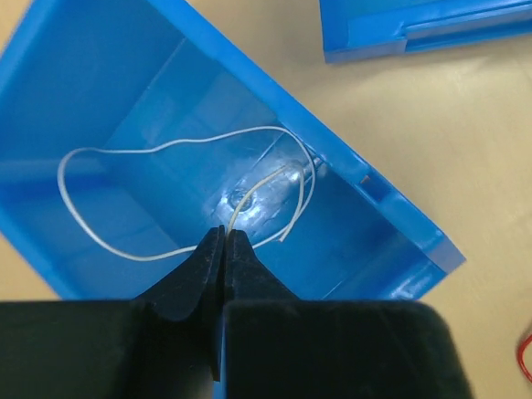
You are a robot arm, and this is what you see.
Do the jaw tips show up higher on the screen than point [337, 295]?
yes

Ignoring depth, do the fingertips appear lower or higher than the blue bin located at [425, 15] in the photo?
lower

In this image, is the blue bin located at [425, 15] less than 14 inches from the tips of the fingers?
yes

